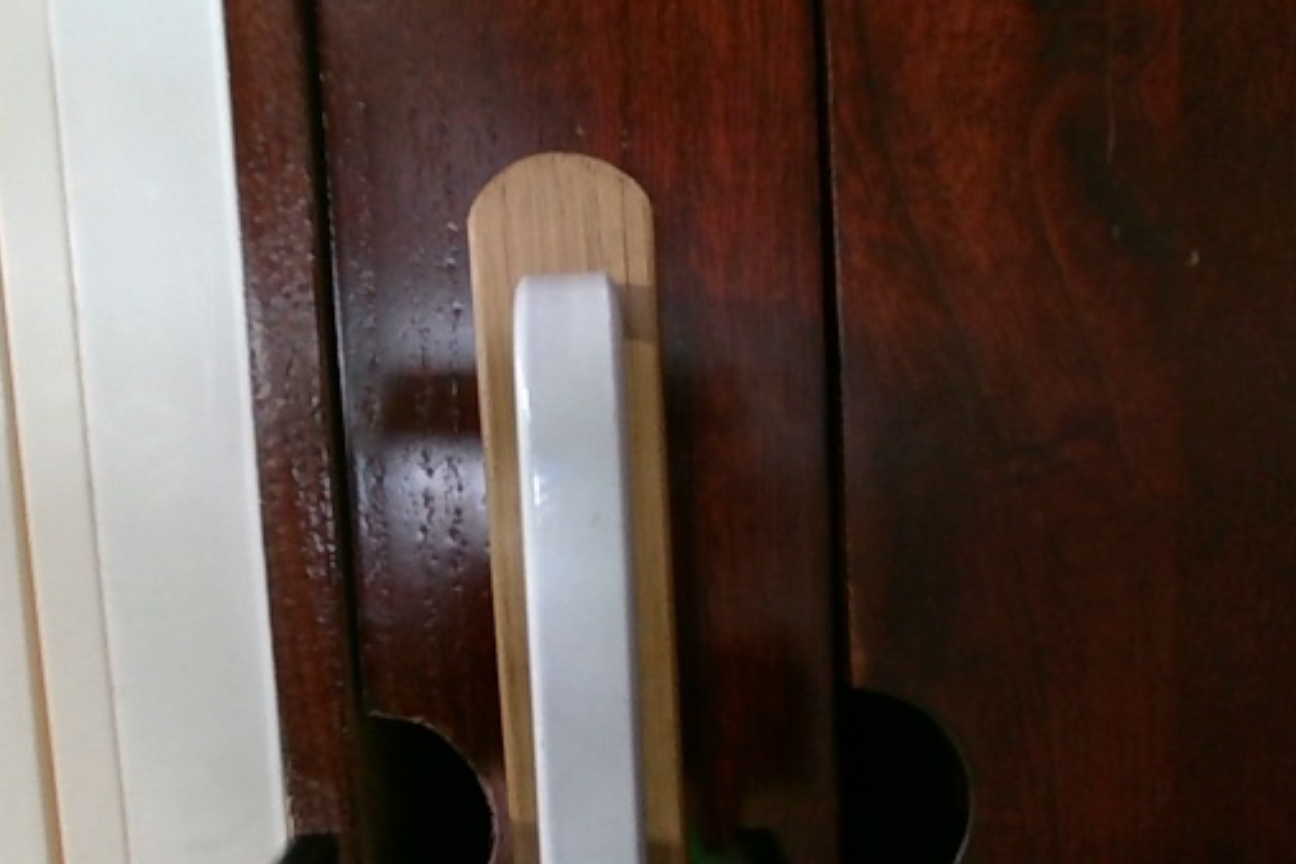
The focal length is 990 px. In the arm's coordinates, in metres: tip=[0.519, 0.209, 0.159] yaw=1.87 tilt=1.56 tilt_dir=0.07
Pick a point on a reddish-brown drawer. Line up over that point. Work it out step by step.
Reddish-brown drawer: pixel (1049, 389)
Spot straight below the gripper: (869, 806)
Error right in the picture: about -0.066 m, ignoring height (the point only appears right of the landing spot because of the viewpoint)
Error up in the picture: about 0.010 m
Picture right, in the arm's axes = (cos(yaw), sin(yaw)) = (cos(1.87), sin(1.87)) = (-0.295, 0.956)
Picture up, in the arm's axes = (-sin(yaw), cos(yaw)) = (-0.956, -0.295)
Move = error right * picture right + error up * picture up = -0.066 * (-0.295, 0.956) + 0.010 * (-0.956, -0.295) = (0.010, -0.066) m
Goal = tip + move = (0.519, 0.209) + (0.010, -0.066) = (0.529, 0.143) m
Length of the move = sqrt(0.010^2 + (-0.066)^2) = 0.067 m
Lined up to begin with (within 0.02 m)? 0.067 >= 0.02, so no
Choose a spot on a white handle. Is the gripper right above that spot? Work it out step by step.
White handle: pixel (584, 645)
Spot straight below the gripper: (869, 806)
Error right in the picture: about -0.031 m
Error up in the picture: about 0.034 m
Picture right, in the arm's axes = (cos(yaw), sin(yaw)) = (cos(1.87), sin(1.87)) = (-0.295, 0.956)
Picture up, in the arm's axes = (-sin(yaw), cos(yaw)) = (-0.956, -0.295)
Move = error right * picture right + error up * picture up = -0.031 * (-0.295, 0.956) + 0.034 * (-0.956, -0.295) = (-0.023, -0.040) m
Goal = tip + move = (0.519, 0.209) + (-0.023, -0.040) = (0.496, 0.169) m
Length of the move = sqrt((-0.023)^2 + (-0.040)^2) = 0.046 m
Lined up (within 0.02 m)? 0.046 >= 0.02, so no
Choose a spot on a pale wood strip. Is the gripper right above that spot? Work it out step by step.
Pale wood strip: pixel (494, 517)
Spot straight below the gripper: (869, 806)
Error right in the picture: about -0.050 m
Error up in the picture: about 0.008 m
Picture right, in the arm's axes = (cos(yaw), sin(yaw)) = (cos(1.87), sin(1.87)) = (-0.295, 0.956)
Picture up, in the arm's axes = (-sin(yaw), cos(yaw)) = (-0.956, -0.295)
Move = error right * picture right + error up * picture up = -0.050 * (-0.295, 0.956) + 0.008 * (-0.956, -0.295) = (0.007, -0.050) m
Goal = tip + move = (0.519, 0.209) + (0.007, -0.050) = (0.526, 0.159) m
Length of the move = sqrt(0.007^2 + (-0.050)^2) = 0.050 m
Lined up (within 0.02 m)? 0.050 >= 0.02, so no
